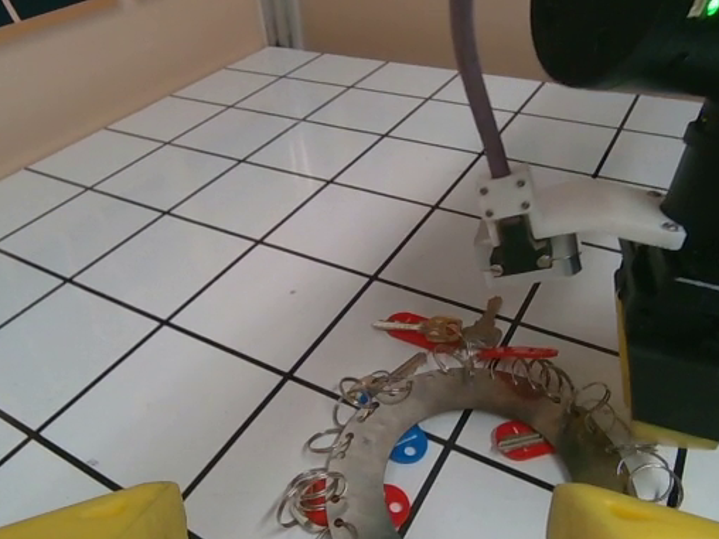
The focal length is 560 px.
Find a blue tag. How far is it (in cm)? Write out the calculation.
Position in the image: (409, 450)
Endpoints: (397, 461), (425, 433)
Size in the image = √((425 − 397)² + (461 − 433)²) = 40 px
Actual size ≈ 2.0 cm
Depth = focal length × actual size / size in the image = 560 × 2.0 / 40 = 28.0 cm
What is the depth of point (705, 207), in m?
0.18
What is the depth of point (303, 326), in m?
0.35
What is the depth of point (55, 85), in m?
0.60
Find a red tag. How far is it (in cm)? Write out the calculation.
Position in the image: (397, 501)
Endpoints: (391, 485), (404, 523)
Size in the image = √((404 − 391)² + (523 − 485)²) = 40 px
Actual size ≈ 1.8 cm
Depth = focal length × actual size / size in the image = 560 × 1.8 / 40 = 25.2 cm
